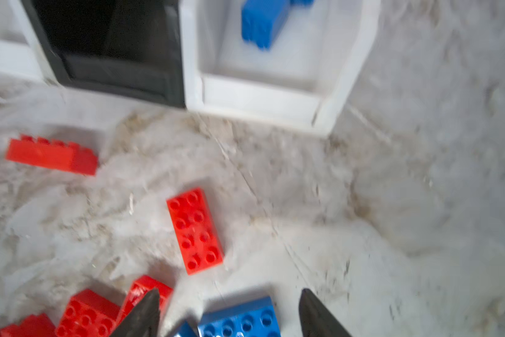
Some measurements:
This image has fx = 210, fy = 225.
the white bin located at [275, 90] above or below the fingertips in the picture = above
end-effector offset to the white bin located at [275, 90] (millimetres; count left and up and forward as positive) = -37, 76, 107
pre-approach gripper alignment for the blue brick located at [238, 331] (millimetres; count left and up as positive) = -9, -89
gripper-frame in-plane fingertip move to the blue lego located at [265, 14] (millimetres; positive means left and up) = -33, 127
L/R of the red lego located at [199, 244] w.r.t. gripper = left
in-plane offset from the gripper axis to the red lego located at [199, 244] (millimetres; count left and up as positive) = 23, -35
